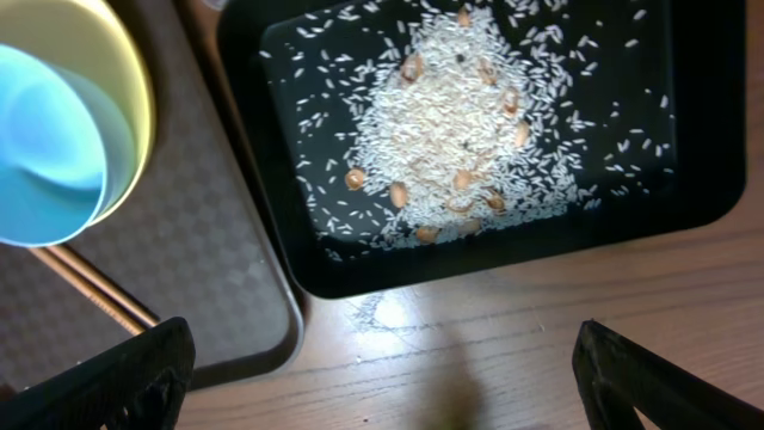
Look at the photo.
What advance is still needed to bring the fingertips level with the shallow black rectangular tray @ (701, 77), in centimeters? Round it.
16
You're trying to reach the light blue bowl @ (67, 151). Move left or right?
left
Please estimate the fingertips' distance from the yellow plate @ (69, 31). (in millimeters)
296
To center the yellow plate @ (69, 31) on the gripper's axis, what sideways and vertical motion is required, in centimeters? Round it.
left by 20 and up by 7
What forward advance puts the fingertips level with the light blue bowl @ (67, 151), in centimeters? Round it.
19
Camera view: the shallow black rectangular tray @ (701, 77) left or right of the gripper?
right
